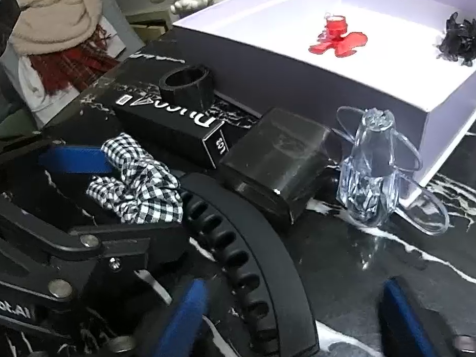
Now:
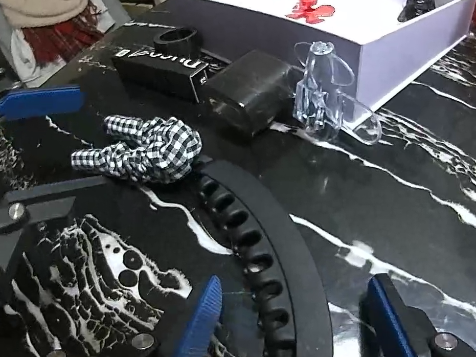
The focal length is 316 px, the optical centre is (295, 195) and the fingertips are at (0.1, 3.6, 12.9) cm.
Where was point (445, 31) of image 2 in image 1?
out of view
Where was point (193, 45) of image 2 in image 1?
[204, 90]
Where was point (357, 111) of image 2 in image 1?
[413, 187]
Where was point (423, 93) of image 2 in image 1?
out of view
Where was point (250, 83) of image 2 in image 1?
[283, 159]
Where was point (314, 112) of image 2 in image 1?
[366, 199]
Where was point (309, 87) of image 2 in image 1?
[359, 170]
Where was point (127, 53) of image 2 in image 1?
[128, 101]
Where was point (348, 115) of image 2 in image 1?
[402, 192]
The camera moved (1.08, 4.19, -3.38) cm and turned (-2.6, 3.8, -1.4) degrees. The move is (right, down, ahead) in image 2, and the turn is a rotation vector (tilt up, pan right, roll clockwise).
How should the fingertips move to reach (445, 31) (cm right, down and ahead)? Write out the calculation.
Same point in image 1: out of view, so can't triangulate
Estimated depth ~ 22.6 cm
Right of the camera ~ 13.1 cm
Down from the camera ~ -14.3 cm
Offset = (right, down, depth) - fingertips = (13.1, -14.3, 22.6) - (0.1, 3.6, 12.9) = (13.0, -17.9, 9.7) cm
Would closing now pinch that exact spot? no
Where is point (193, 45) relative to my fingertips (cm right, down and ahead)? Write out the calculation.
Same point in image 1: (204, 90)
Lens distortion: too large to triangulate
Estimated depth ~ 24.5 cm
Right of the camera ~ -9.0 cm
Down from the camera ~ -13.2 cm
Offset = (right, down, depth) - fingertips = (-9.0, -13.2, 24.5) - (0.1, 3.6, 12.9) = (-9.1, -16.8, 11.6) cm
Would closing now pinch that exact spot? no
